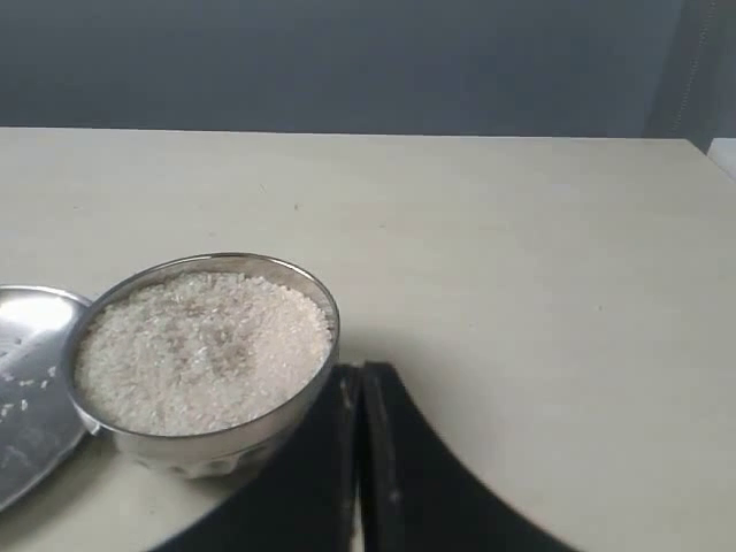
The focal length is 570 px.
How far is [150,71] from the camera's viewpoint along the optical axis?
0.870 m

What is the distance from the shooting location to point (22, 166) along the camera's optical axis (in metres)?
0.595

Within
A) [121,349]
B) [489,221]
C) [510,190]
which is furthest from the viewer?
[510,190]

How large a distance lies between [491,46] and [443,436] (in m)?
0.701

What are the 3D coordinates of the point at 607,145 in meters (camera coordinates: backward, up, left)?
(-0.659, 0.124, -0.278)

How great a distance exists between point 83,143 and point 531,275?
512 mm

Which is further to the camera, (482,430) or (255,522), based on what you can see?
(482,430)

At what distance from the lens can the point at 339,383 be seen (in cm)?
10.4

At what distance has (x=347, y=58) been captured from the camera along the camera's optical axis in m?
0.867

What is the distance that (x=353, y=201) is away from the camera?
0.544 metres

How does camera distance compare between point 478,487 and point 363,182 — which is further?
point 363,182

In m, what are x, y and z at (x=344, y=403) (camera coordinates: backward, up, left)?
(-0.096, -0.026, 0.004)

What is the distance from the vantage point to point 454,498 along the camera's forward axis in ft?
0.230

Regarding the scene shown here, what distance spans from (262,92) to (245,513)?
0.886m

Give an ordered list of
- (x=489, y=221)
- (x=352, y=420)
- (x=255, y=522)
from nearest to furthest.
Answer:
(x=255, y=522) → (x=352, y=420) → (x=489, y=221)

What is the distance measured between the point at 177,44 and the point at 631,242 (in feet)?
2.267

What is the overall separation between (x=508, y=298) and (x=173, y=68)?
676 millimetres

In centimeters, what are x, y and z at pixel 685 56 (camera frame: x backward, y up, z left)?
(-87.9, 30.1, -49.0)

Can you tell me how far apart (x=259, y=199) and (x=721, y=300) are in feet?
1.297

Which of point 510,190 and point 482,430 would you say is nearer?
point 482,430

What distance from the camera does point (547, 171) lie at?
0.601 m

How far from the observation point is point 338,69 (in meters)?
0.877

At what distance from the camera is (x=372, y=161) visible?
2.024 ft
